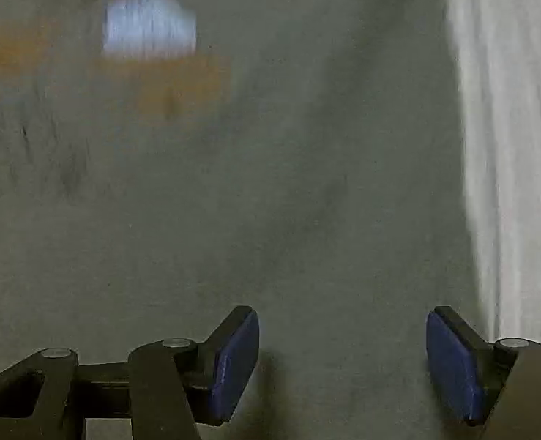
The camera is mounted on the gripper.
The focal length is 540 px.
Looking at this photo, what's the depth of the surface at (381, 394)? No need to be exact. Depth: 0.18 m.
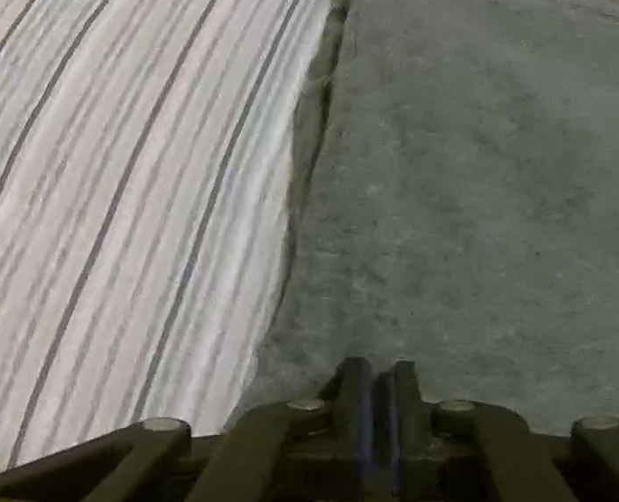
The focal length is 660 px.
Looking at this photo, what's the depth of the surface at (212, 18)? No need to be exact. Depth: 0.20 m.
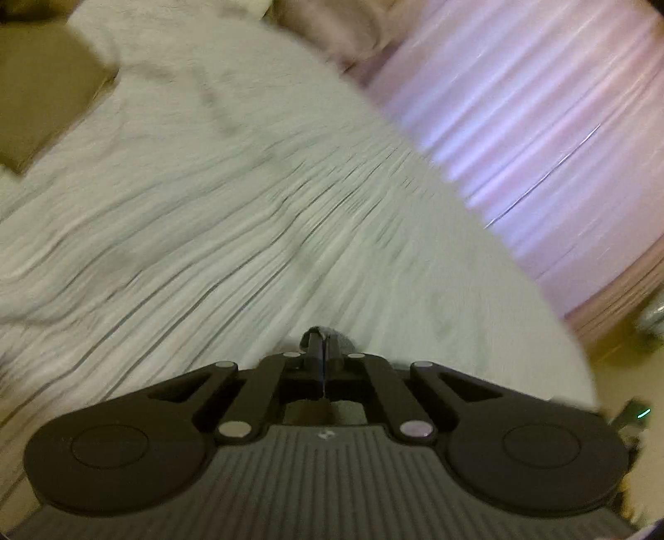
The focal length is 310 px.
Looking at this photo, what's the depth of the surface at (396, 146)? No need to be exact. Depth: 0.64 m.
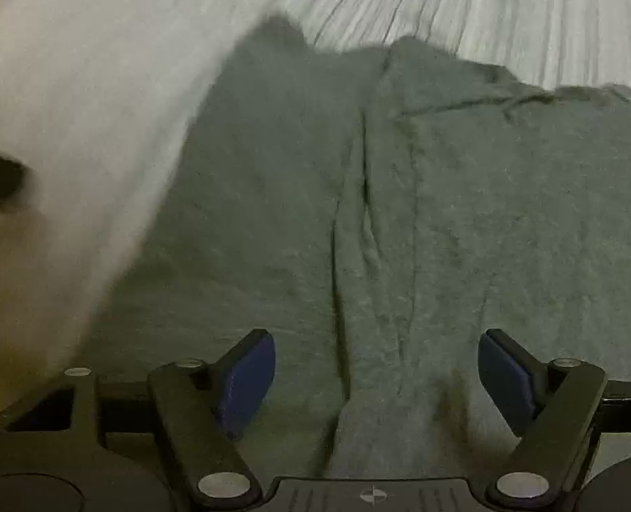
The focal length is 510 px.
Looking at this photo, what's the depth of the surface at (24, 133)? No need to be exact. Depth: 0.26 m.
